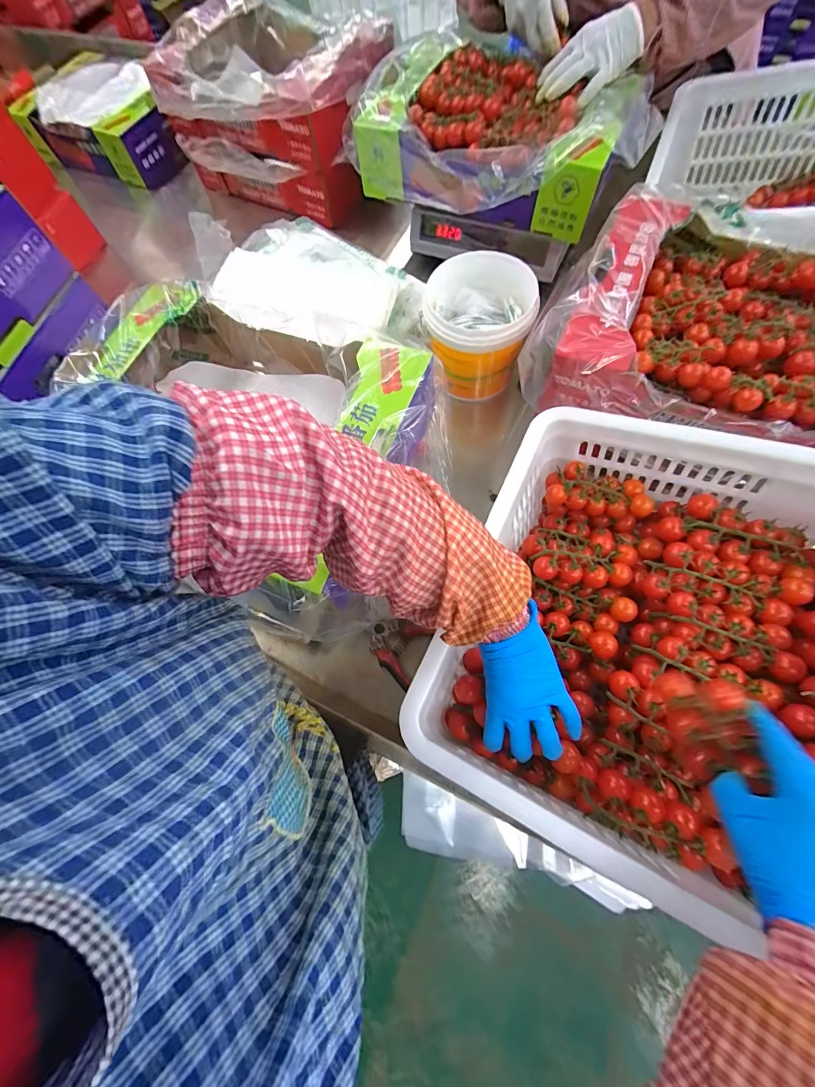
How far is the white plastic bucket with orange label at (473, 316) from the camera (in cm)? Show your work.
Opposite edges: (480, 250), (480, 401)
True size: about 24.4 cm
Apparent size = 401 - 250 = 151 px
Focal length: about 400 px
Depth = focal length * true size / apparent size = 400 * 24.4 / 151 = 64.6 cm
